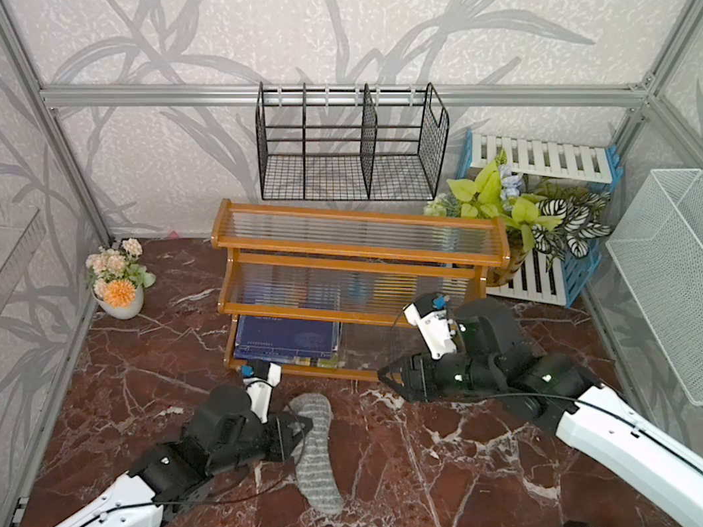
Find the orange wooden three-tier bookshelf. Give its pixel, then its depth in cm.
(304, 290), 107.6 cm
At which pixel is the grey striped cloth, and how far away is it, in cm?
(321, 492), 73.0 cm
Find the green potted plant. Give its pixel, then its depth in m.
(494, 191), 0.943 m
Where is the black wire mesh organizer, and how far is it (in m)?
(337, 142), 1.072 m
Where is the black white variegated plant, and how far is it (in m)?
(578, 208), 0.913 m
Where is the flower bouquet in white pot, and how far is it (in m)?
(117, 277), 0.997 m
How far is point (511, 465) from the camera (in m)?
0.875
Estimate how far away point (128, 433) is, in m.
0.912
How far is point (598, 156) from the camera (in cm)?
99.4
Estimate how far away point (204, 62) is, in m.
0.933
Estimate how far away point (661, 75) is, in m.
0.918
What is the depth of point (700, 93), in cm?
86.5
